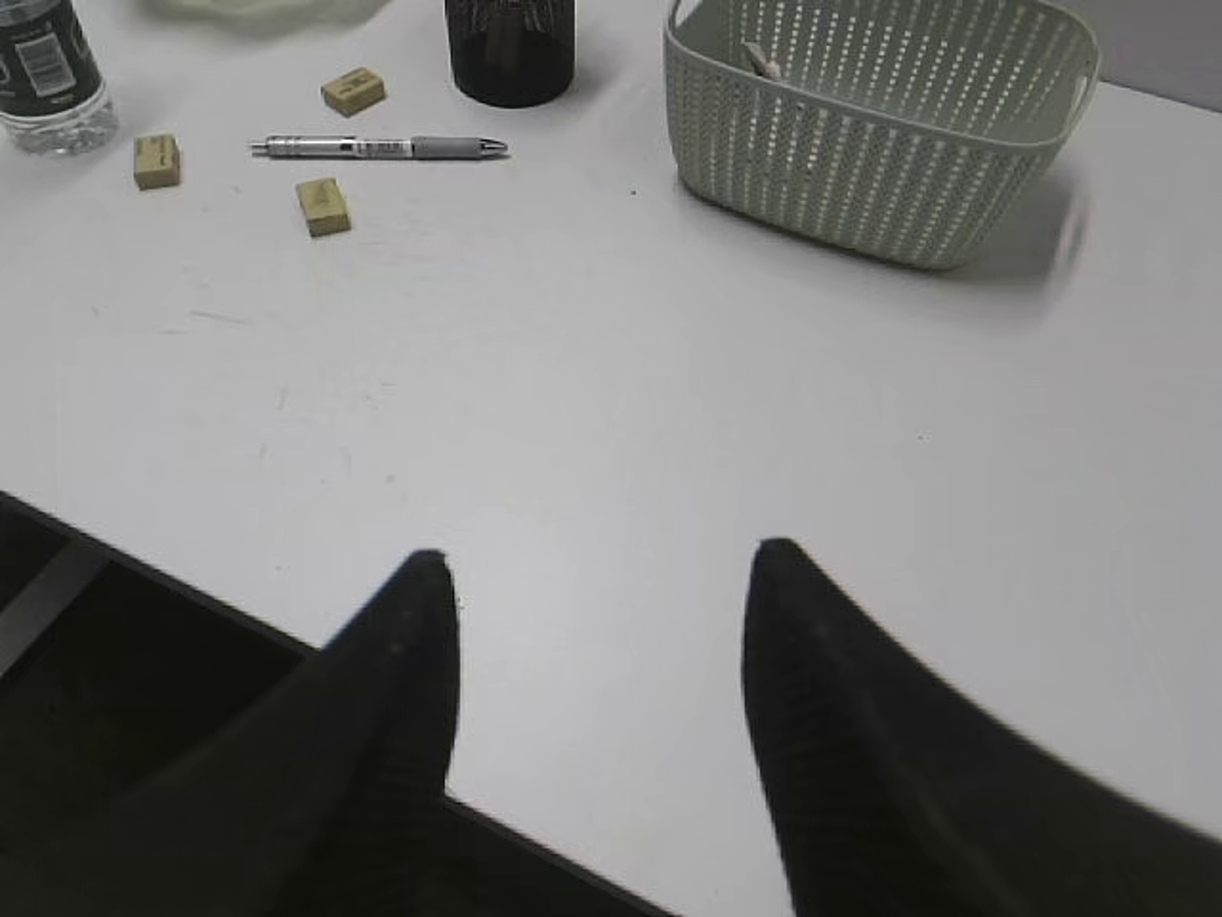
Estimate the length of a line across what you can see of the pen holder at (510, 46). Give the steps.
Real size ≈ 7.3 cm
Edges: (451, 53), (573, 53)
Apparent size = 573 - 451 = 122 px
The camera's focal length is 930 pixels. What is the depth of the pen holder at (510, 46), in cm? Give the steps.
Depth = focal length · real size / apparent size = 930 · 7.3 / 122 = 55.6 cm
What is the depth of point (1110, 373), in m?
0.452
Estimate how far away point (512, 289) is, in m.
0.477
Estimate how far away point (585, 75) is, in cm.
59.7
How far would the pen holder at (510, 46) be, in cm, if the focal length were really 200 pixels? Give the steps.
Depth = focal length · real size / apparent size = 200 · 7.3 / 122 = 12.0 cm
